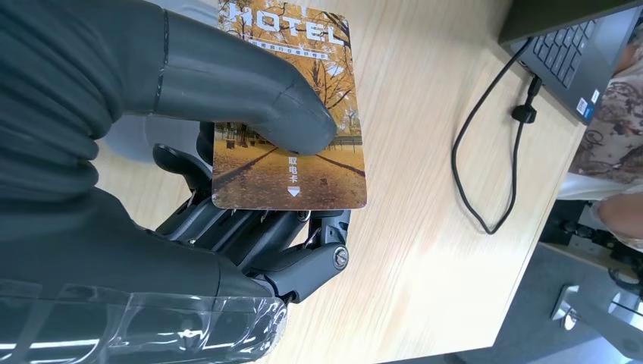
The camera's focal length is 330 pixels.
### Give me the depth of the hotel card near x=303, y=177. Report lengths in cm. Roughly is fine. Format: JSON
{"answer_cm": 12}

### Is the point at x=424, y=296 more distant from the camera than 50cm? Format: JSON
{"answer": false}

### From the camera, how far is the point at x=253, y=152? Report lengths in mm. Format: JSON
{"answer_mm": 115}

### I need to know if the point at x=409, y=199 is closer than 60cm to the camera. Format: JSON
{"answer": true}

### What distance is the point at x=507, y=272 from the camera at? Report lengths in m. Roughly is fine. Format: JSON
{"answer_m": 0.46}

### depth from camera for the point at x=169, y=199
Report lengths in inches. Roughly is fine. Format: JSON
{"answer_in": 8}

